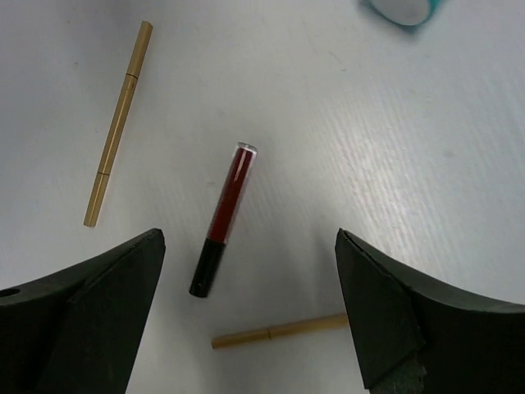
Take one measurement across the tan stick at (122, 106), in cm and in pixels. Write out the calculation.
Actual size ≈ 15.2 cm
Opposite edges: (88, 226), (147, 22)
Size in the image = √((147 - 88)² + (226 - 22)²) = 212 px
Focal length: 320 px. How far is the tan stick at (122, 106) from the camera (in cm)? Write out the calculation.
Depth = focal length · actual size / size in the image = 320 · 15.2 / 212 = 22.9 cm
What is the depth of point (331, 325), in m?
0.200
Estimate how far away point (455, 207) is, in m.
0.189
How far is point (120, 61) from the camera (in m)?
0.234
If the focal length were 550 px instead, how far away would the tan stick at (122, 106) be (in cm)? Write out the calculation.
Depth = focal length · actual size / size in the image = 550 · 15.2 / 212 = 39.4 cm
